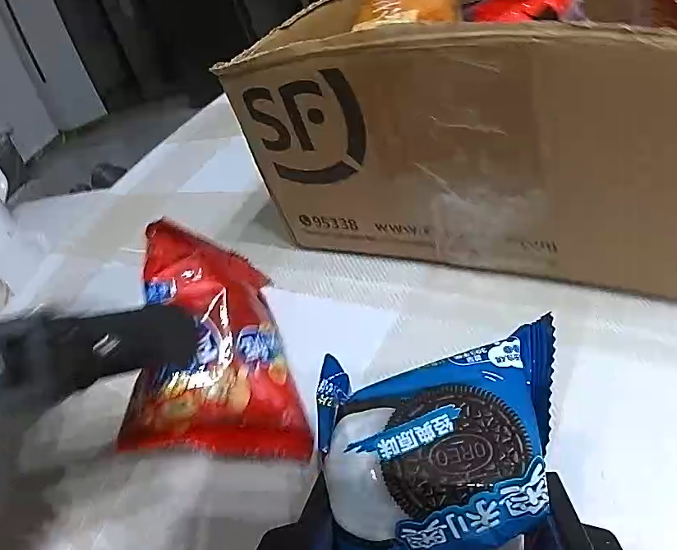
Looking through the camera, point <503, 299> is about 0.199 m away.
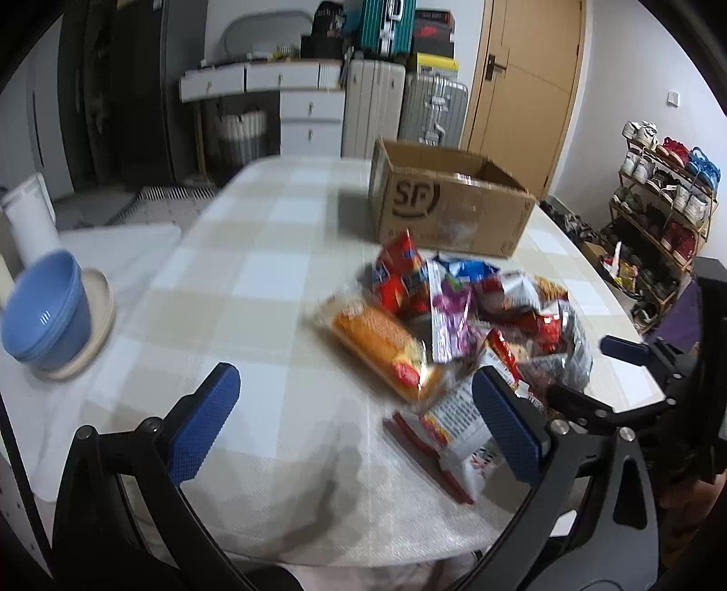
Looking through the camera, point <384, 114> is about 1.652 m away.
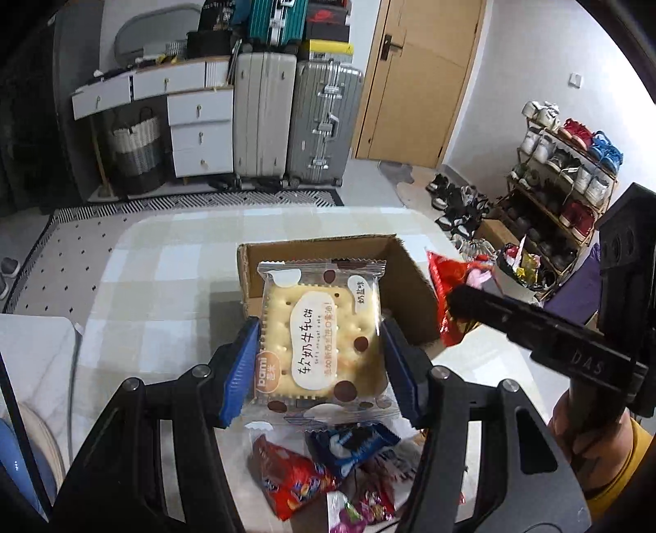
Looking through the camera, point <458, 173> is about 2.652 m away.
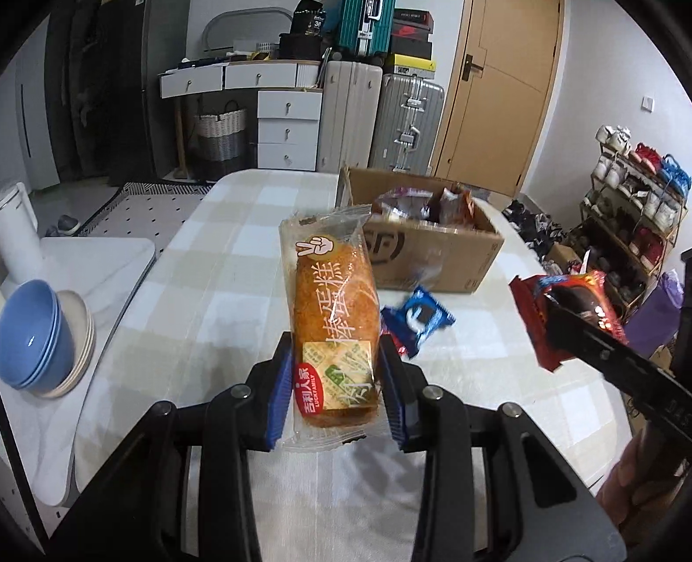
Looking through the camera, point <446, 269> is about 0.381 m away.
